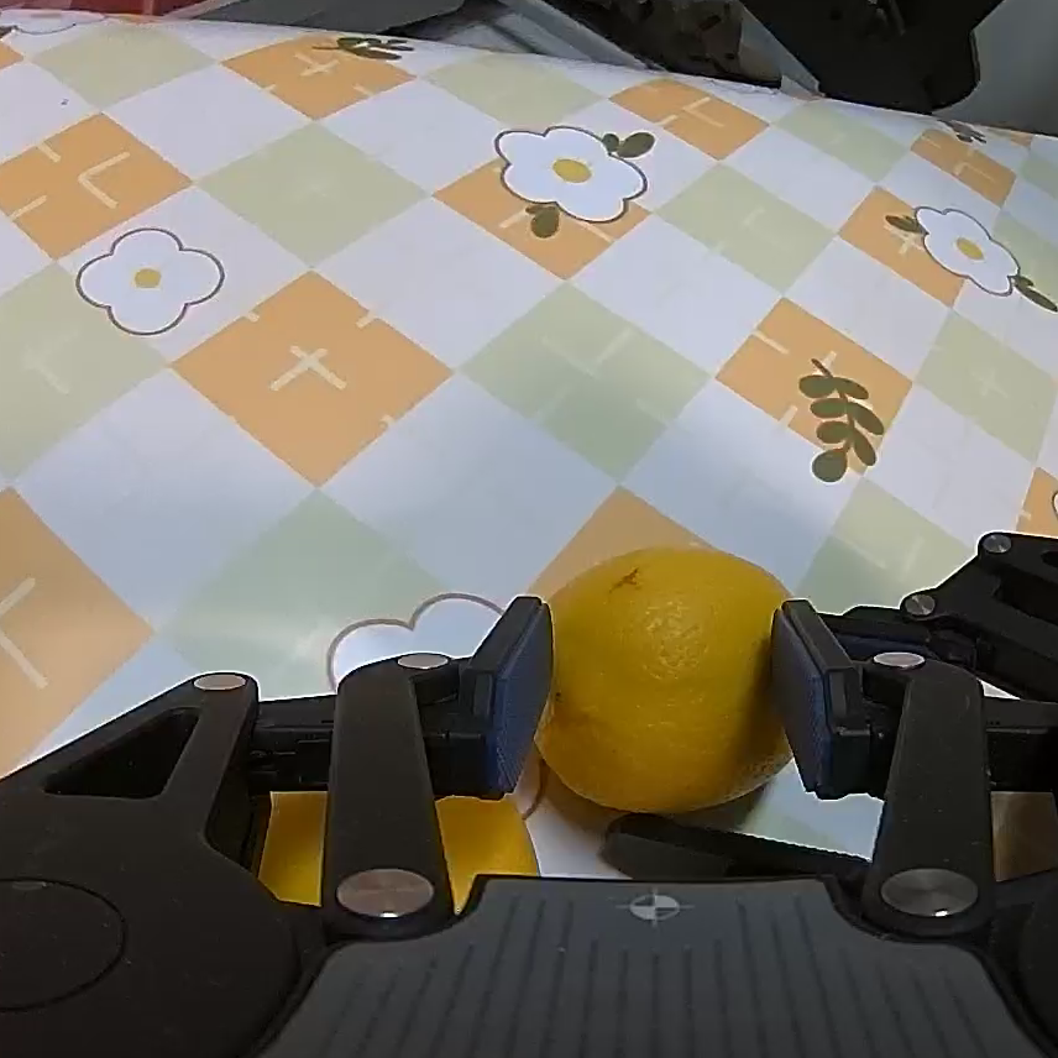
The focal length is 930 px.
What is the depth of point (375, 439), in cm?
22.7
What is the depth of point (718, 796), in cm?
15.8
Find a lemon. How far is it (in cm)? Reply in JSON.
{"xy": [658, 719], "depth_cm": 15.1}
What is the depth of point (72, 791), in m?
0.070
